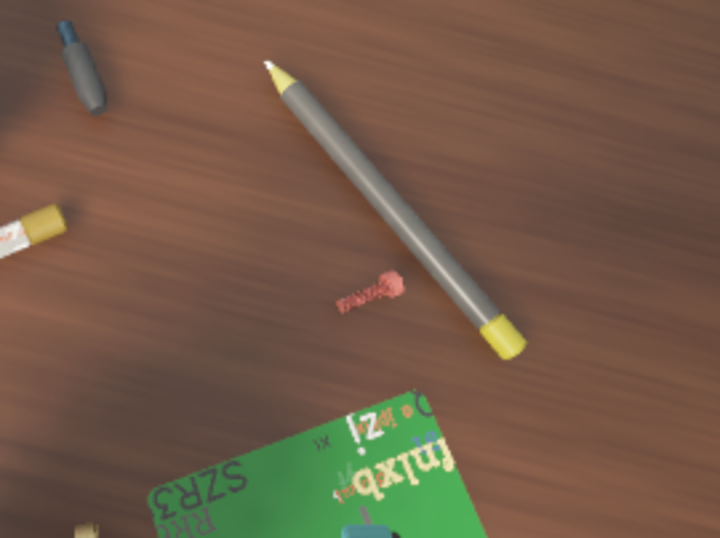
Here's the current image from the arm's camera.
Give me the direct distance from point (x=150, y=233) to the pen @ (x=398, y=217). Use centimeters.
7.7 centimeters.
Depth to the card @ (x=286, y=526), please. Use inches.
8.0 inches.
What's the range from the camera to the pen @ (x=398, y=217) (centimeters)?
23.4 centimeters.
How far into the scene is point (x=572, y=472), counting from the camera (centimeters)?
23.4 centimeters.
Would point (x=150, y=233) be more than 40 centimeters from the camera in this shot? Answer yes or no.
No.
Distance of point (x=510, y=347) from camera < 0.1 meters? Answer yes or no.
No.
